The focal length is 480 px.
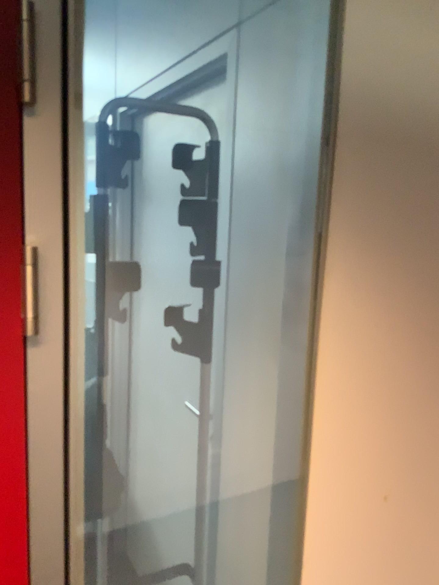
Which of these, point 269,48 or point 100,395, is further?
point 269,48

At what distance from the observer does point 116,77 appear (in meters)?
1.99

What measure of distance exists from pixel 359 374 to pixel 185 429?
36.7 inches

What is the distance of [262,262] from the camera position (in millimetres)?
1130

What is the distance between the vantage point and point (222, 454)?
1289 millimetres

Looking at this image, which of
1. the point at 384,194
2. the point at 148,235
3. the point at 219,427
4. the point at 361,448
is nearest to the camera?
the point at 384,194

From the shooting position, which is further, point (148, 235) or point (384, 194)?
point (148, 235)

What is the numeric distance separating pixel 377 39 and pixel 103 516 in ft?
3.49

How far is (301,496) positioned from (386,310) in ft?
1.37

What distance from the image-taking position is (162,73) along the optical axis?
170 cm

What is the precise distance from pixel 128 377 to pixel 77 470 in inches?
47.5

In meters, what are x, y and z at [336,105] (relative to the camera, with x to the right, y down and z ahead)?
(0.21, -0.33, 0.88)

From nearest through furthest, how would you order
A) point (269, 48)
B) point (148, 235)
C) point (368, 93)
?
point (368, 93) < point (269, 48) < point (148, 235)

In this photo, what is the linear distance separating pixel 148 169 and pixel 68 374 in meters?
1.20

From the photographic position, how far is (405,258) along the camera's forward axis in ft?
3.36

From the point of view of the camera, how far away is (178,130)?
172 centimetres

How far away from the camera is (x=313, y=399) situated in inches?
37.5

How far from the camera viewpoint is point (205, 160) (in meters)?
1.45

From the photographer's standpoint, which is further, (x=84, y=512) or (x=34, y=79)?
(x=84, y=512)

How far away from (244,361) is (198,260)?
14.2 inches

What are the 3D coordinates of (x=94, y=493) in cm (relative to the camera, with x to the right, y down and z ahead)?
(-24, 40, 94)

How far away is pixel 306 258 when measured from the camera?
0.92m

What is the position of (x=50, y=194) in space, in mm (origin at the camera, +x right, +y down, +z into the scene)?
(-228, -124, 654)
